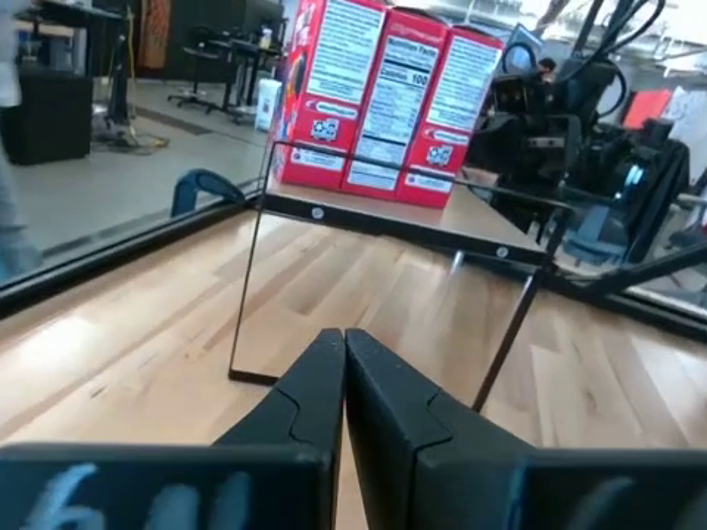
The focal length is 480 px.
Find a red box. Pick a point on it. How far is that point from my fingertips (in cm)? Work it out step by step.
Where the fingertips would meet: pixel (349, 352), depth ≈ 11.0 cm
Red box: pixel (473, 52), depth ≈ 31.2 cm
Ahead = object depth - fingertip depth = 31.2 - 11.0 = 20.2 cm
Right of the fingertips ≈ 10.1 cm
Down from the fingertips ≈ -16.2 cm
Total distance = √(ahead² + right² + down²) = √(20.2² + 10.1² + (-16.2)²) = 27.8 cm
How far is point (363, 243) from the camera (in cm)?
69.3
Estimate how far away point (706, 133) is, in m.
3.18
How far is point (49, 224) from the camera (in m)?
2.38
